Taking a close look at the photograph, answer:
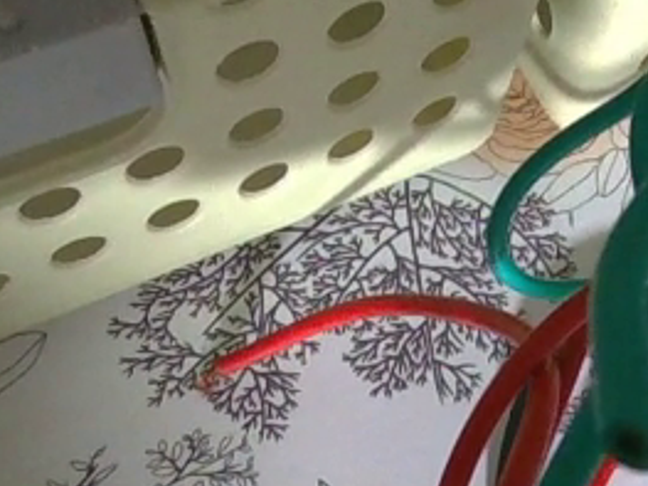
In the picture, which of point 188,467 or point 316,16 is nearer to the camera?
point 316,16

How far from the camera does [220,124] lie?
0.132 metres

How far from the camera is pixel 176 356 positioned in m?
0.166

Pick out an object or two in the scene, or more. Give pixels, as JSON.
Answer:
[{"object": "green cable", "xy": [629, 272]}]

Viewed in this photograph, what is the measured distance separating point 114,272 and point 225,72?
0.048 m

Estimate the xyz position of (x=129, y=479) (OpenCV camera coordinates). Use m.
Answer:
(-0.031, 0.038, 0.156)

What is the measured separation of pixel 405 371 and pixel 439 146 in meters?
0.039

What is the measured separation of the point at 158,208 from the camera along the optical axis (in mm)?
146

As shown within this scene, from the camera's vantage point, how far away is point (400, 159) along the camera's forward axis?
6.51 inches

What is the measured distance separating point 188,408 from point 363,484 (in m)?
0.032

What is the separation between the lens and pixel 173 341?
6.57 inches

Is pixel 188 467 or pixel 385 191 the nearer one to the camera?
pixel 188 467

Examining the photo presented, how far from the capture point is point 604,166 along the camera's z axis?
0.596ft

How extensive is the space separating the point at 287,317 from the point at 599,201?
2.46 inches

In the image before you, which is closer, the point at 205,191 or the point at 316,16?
the point at 316,16

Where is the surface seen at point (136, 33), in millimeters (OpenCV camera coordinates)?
(-16, -18, 92)

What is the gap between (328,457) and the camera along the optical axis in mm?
157

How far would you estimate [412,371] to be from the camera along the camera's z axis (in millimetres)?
164
